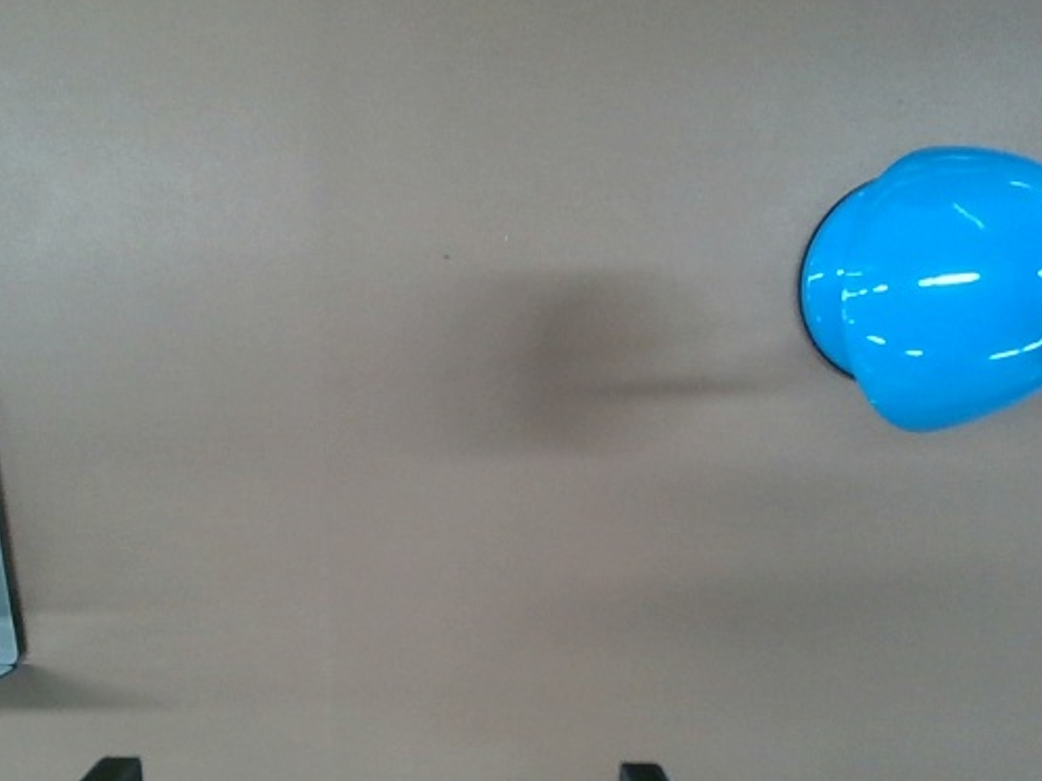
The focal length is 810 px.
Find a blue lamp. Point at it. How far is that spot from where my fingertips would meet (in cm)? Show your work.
Where the fingertips would meet: at (388, 779), depth ≈ 16.4 cm
Blue lamp: at (953, 278), depth ≈ 31.5 cm
Forward = object depth - fingertip depth = 31.5 - 16.4 = 15.1 cm
Right of the fingertips ≈ 21.2 cm
Down from the fingertips ≈ -14.1 cm
Distance = √(forward² + right² + down²) = √(15.1² + 21.2² + (-14.1)²) = 29.6 cm
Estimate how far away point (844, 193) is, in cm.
53.5
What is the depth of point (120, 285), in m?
0.545
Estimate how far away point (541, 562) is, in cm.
59.0
